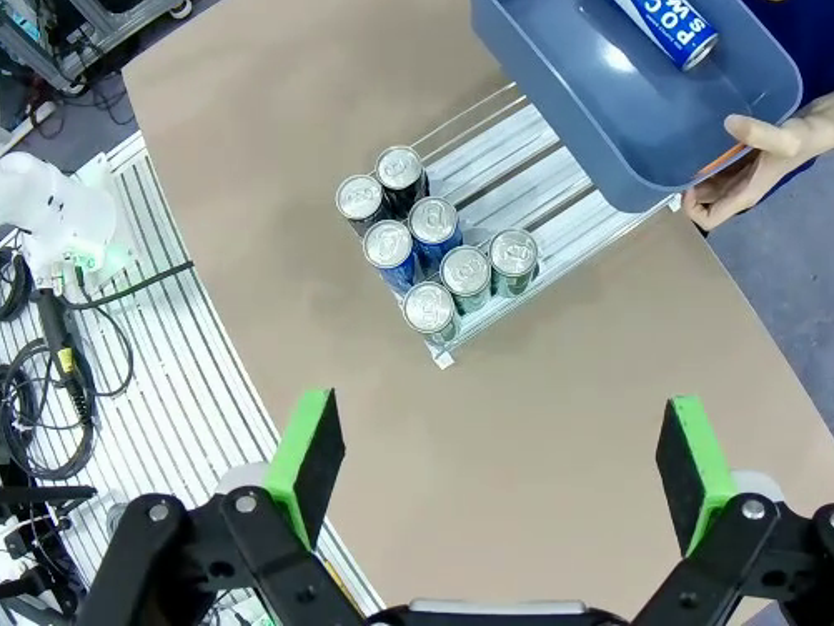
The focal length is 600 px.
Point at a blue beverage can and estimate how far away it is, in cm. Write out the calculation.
Position in the image: (433, 217)
Edge pixels: (426, 199), (444, 256)
Apparent size = √((444 − 426)² + (256 − 199)²) = 60 px
Physical size ≈ 6.4 cm
Distance from the camera = focal length × physical size ÷ apparent size = 600 × 6.4 ÷ 60 = 64.0 cm
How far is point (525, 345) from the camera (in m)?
0.725
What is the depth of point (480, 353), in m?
0.723
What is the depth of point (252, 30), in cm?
85.5
